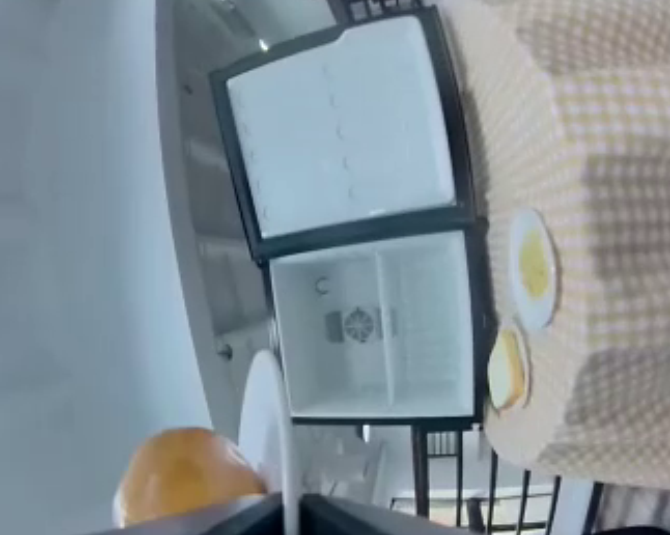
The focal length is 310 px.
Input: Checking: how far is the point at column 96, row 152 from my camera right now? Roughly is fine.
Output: Approximately 1.9 meters.
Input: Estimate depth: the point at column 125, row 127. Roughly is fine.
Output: Approximately 1.8 meters.
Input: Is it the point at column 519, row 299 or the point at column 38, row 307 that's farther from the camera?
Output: The point at column 38, row 307.
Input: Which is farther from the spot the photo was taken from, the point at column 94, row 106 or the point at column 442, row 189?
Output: The point at column 94, row 106.
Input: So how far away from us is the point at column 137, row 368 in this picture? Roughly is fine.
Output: Approximately 1.8 meters.
